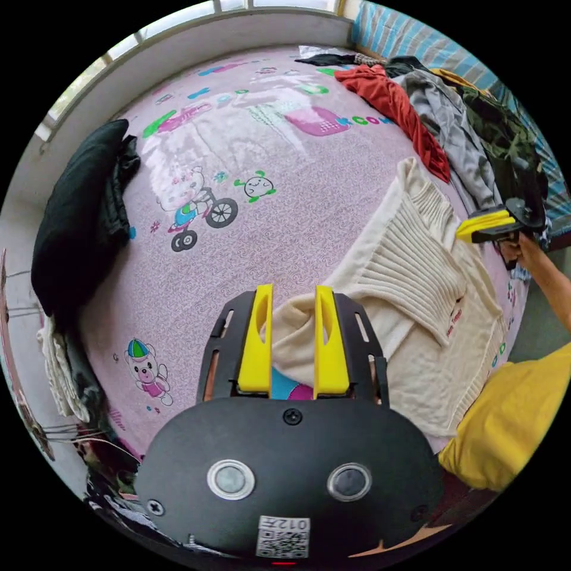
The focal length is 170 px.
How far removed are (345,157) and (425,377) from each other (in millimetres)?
446

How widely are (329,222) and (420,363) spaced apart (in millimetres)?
293

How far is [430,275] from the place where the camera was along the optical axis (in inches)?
8.38

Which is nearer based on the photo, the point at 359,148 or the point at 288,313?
the point at 288,313

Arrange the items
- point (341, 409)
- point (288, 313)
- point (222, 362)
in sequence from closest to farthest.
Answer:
point (341, 409) < point (222, 362) < point (288, 313)

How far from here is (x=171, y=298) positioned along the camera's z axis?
23.5 cm

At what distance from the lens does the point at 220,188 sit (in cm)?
24.5

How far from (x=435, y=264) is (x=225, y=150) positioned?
44.4cm

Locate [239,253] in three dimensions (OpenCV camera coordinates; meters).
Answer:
(-0.072, -0.056, 0.241)

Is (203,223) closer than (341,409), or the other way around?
(341,409)

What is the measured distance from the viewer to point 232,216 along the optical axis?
24.3cm

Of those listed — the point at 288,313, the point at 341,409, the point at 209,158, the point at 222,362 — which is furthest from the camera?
the point at 209,158

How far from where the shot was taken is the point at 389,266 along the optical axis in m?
0.21

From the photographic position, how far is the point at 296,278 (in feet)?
0.78

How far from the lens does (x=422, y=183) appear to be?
0.23 meters

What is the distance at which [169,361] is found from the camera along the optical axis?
229mm

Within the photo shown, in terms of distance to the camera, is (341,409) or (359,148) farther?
(359,148)

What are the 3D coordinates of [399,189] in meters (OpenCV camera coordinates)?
(0.198, -0.180, 0.225)

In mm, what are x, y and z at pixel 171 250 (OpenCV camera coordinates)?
(-199, -68, 238)

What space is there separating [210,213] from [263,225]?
9.6cm

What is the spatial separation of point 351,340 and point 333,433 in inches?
1.89

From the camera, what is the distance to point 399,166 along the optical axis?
9.06 inches

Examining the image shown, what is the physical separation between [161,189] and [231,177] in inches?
6.30
